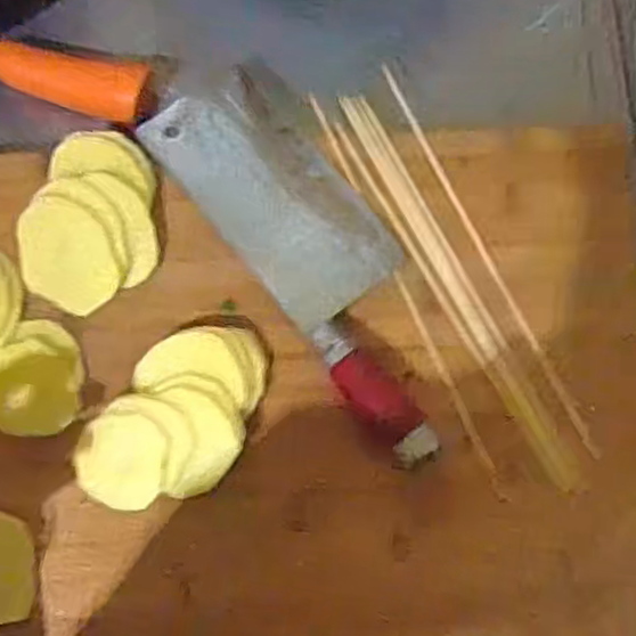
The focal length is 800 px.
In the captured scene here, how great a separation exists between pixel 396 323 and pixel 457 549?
0.15 meters

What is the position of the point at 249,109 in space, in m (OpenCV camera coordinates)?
(-0.050, -0.150, 0.580)

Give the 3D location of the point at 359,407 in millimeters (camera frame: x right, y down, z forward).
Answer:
(27, 57, 514)

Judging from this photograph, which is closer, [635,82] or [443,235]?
[443,235]

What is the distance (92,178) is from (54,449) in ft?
0.60

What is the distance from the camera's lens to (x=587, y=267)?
554 millimetres

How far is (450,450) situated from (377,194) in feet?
0.60

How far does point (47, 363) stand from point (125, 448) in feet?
0.28

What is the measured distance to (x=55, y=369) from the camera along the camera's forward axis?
20.99 inches

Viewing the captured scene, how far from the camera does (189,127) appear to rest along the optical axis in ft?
1.90

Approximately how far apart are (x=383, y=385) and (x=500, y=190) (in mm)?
162

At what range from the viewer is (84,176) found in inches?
21.28

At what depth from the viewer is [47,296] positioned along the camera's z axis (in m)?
0.54

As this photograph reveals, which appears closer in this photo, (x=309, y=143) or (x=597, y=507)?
(x=597, y=507)

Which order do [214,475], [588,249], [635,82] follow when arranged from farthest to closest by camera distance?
[635,82] > [588,249] > [214,475]

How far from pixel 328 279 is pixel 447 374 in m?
0.10

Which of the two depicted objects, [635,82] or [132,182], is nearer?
[132,182]

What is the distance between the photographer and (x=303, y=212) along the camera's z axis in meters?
0.56

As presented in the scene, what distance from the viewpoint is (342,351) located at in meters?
0.52

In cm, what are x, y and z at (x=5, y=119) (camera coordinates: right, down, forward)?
(-25.3, -16.1, 64.5)

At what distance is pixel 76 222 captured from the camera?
20.93 inches

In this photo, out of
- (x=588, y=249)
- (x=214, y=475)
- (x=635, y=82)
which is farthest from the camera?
(x=635, y=82)

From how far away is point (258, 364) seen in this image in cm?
51.3
